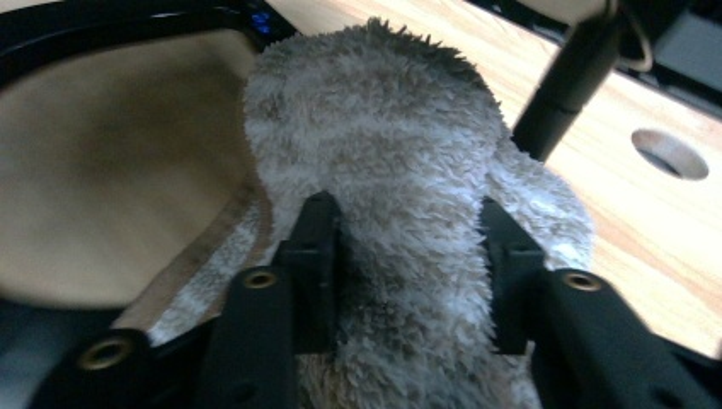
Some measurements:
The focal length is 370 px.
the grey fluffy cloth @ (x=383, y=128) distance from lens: 0.103 m.
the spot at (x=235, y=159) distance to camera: 0.184 m.
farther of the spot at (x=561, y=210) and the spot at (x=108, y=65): The spot at (x=108, y=65).
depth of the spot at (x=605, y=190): 0.215 m.
